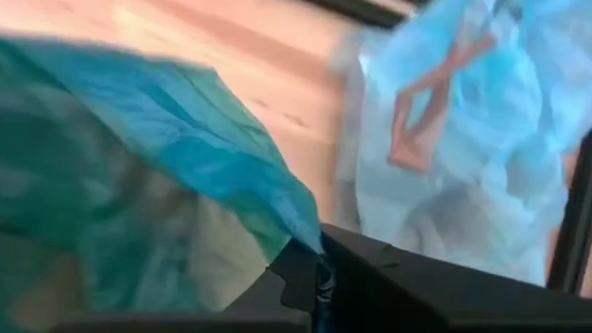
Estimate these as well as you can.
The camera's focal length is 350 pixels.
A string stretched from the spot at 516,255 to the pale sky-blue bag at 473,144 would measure 9 cm.
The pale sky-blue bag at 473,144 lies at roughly 26 cm from the camera.
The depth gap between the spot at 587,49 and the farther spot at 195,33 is 11 cm.
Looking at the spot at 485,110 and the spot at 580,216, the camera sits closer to the spot at 485,110.
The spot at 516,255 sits 25 cm from the camera.
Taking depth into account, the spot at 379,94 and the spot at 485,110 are 8 cm apart.
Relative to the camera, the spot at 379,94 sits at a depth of 29 cm.
